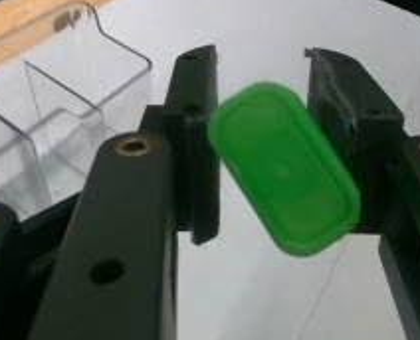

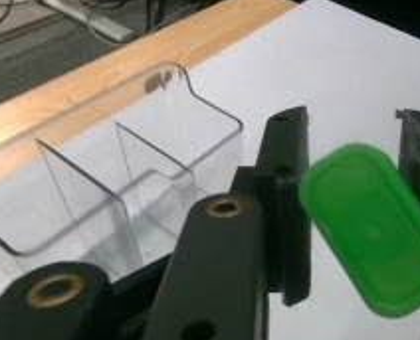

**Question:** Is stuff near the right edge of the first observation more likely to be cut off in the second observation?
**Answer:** yes

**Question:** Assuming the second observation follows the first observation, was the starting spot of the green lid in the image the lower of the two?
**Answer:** no

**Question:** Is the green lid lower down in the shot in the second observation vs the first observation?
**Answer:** yes

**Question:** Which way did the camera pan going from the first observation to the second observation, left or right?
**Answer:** left

